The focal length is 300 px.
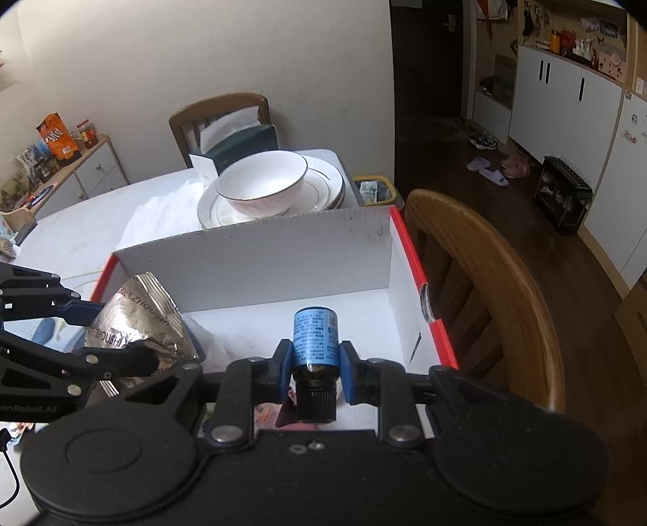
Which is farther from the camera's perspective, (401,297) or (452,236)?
(452,236)

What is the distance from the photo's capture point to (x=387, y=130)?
3.882 ft

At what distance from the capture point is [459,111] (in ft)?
8.127

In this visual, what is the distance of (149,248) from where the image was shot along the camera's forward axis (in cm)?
26.1

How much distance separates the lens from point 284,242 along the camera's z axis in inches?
10.61

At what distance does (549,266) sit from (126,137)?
7.168 ft

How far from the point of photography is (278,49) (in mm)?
909

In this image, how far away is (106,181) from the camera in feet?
3.544

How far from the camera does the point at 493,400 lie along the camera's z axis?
7.0 centimetres

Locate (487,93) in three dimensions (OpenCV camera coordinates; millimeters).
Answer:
(1527, -1635, 2005)

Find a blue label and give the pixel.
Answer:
(316, 338)

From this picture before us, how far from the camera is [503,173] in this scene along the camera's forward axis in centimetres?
178.1

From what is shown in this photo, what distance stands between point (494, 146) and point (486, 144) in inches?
3.28

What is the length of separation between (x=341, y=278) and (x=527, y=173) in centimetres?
224.4

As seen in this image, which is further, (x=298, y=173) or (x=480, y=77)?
(x=480, y=77)

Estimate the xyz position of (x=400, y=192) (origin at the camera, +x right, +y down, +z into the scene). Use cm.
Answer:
(51.9, -51.6, 175.6)

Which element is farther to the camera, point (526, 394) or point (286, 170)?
point (286, 170)

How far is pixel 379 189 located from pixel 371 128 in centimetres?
28.9
